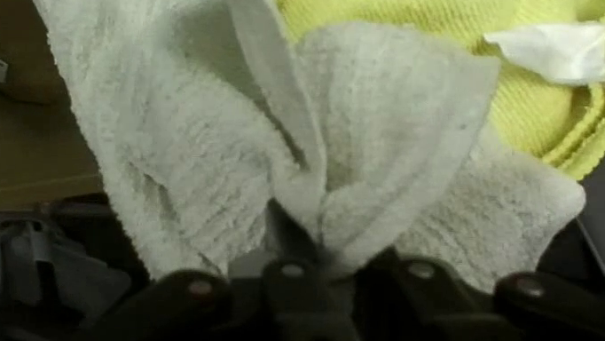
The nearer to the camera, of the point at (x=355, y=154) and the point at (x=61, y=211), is the point at (x=355, y=154).
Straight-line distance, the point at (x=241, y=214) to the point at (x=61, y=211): 216.7 cm.
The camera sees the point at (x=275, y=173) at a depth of 15.6 cm.
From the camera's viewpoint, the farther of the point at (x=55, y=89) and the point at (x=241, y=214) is the point at (x=55, y=89).
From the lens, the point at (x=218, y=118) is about 16.1 cm away.
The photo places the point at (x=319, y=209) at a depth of 15.2 cm.
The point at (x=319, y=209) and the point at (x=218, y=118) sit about 3.4 cm from each other.
